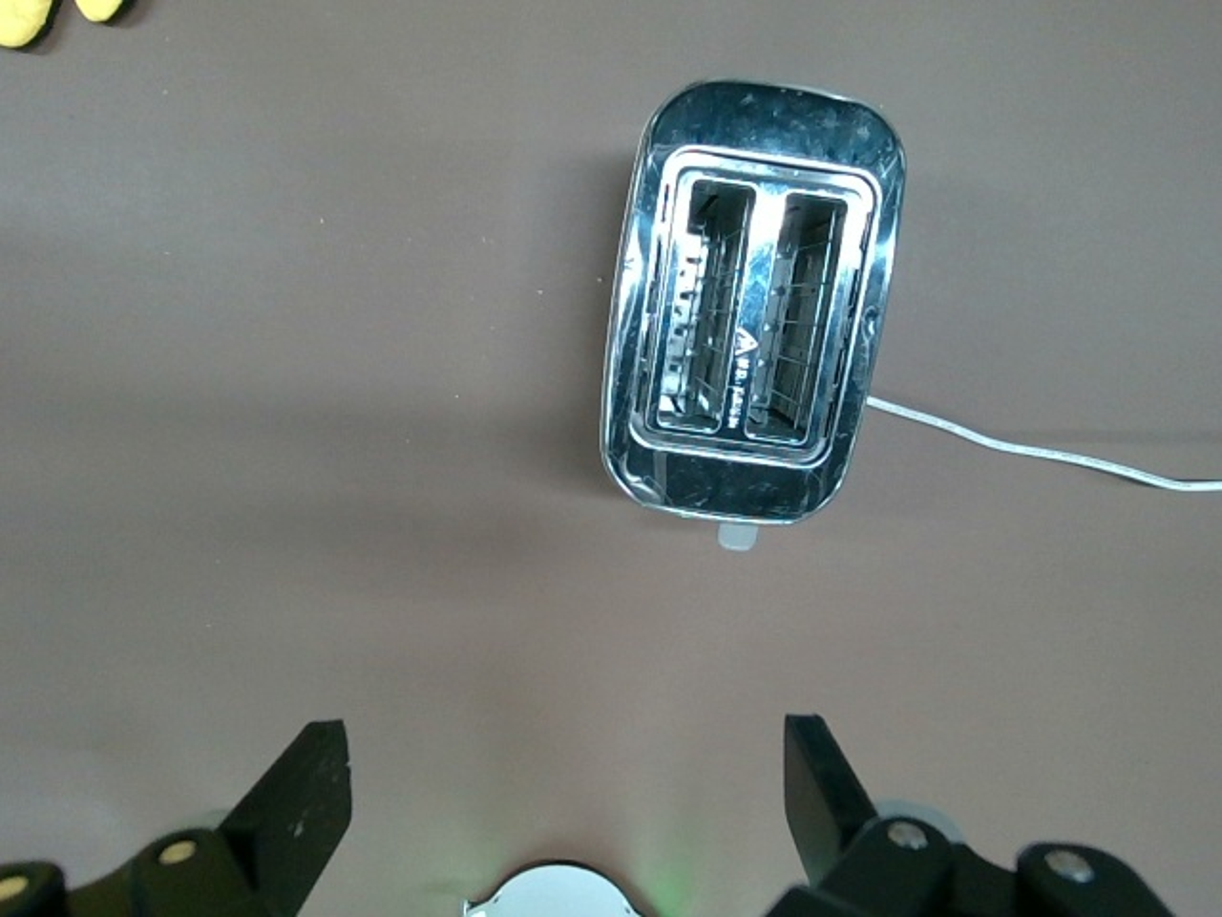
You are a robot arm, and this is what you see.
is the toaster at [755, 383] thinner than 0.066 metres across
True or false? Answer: False
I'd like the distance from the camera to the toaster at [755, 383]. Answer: The camera is 0.432 metres from the toaster at [755, 383].
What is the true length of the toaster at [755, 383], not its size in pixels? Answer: around 0.242 metres
